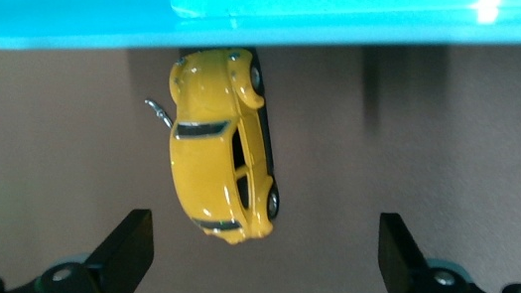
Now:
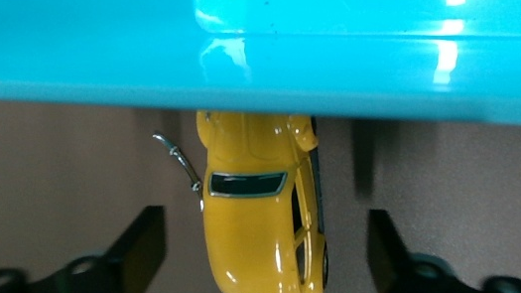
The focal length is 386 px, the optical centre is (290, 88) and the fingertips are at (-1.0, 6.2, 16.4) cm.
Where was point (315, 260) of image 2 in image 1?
[258, 194]
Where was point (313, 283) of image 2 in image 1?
[259, 214]
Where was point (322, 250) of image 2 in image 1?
[267, 187]
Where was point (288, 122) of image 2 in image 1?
[233, 84]
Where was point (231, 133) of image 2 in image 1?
[192, 93]
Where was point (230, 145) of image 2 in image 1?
[192, 102]
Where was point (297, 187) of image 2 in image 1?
[239, 132]
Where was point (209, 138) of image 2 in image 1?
[178, 97]
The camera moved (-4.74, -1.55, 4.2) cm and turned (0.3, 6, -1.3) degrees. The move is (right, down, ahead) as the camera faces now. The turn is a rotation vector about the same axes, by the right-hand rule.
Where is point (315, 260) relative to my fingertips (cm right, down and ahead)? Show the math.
Match in image 1: (258, 194)
Lens distortion: small
Without the rotation = (258, 194) rotated by (-0.3, -6, 1.3) degrees = (214, 197)
Parallax in x = 214 - 315 = -101 px
Pixels from centre = 214 - 290 = -76 px
Depth = (focal length * move right - pixels from centre * move ahead) / parallax = (386 * (-4.74) - (-76) * 4.2) / (-101) = (-1829.64 - (-319.2)) / (-101) = -1510.44 / (-101) = 15.0 cm
Right of the camera = (x - centre x) * depth / focal length = (315 - 290) * 15.0 / 386 = 1.0 cm
Down from the camera = (y - centre y) * depth / focal length = (260 - 88) * 15.0 / 386 = 6.7 cm
From the fingertips = (right, down, depth) - fingertips = (1.0, 6.7, 15.0) - (-1.0, 6.2, 16.4) = (2.0, 0.5, -1.4) cm
Between the fingers? yes
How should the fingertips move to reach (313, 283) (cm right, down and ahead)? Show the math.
Match in image 1: (259, 214)
Lens distortion: small
Without the rotation = (259, 214) rotated by (-0.3, -6, 1.3) degrees = (215, 217)
Parallax in x = 215 - 313 = -98 px
Pixels from centre = 215 - 290 = -75 px
Depth = (focal length * move right - pixels from centre * move ahead) / parallax = (386 * (-4.74) - (-75) * 4.2) / (-98) = (-1829.64 - (-315)) / (-98) = -1514.64 / (-98) = 15.5 cm
Right of the camera = (x - centre x) * depth / focal length = (313 - 290) * 15.5 / 386 = 0.9 cm
Down from the camera = (y - centre y) * depth / focal length = (283 - 88) * 15.5 / 386 = 7.8 cm
From the fingertips = (right, down, depth) - fingertips = (0.9, 7.8, 15.5) - (-1.0, 6.2, 16.4) = (1.9, 1.6, -0.9) cm
Between the fingers? maybe
